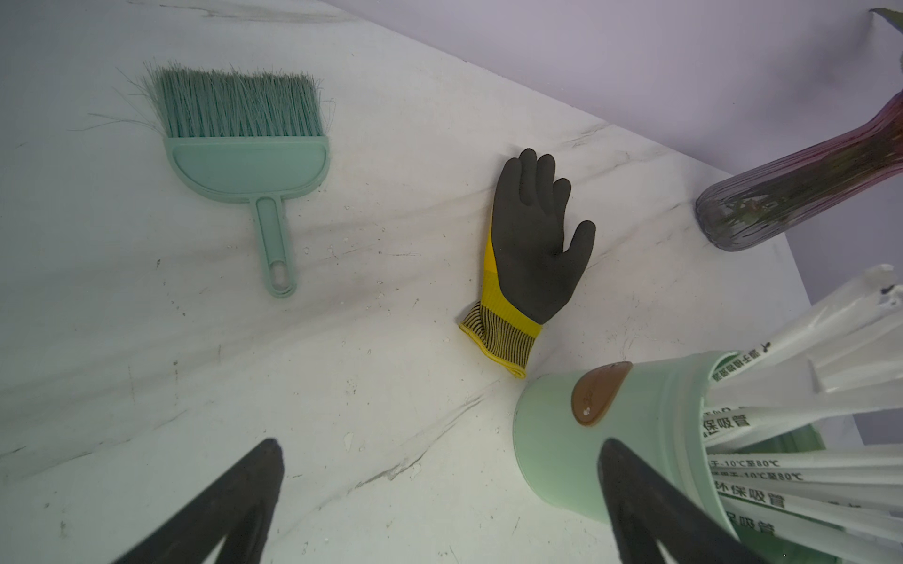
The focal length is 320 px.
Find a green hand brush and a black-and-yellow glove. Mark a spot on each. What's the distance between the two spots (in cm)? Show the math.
Green hand brush: at (246, 142), depth ≈ 26.0 cm
Black-and-yellow glove: at (531, 273), depth ≈ 31.6 cm
Difference in the image plane ≈ 26.9 cm
Depth difference = 31.6 − 26.0 = 5.6 cm
Straight-line distance = √(difference in the image plane² + depth difference²) = √(26.9² + 5.6²) = 27.5 cm
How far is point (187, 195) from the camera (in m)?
0.240
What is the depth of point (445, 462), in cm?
24.9
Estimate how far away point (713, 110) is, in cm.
49.1
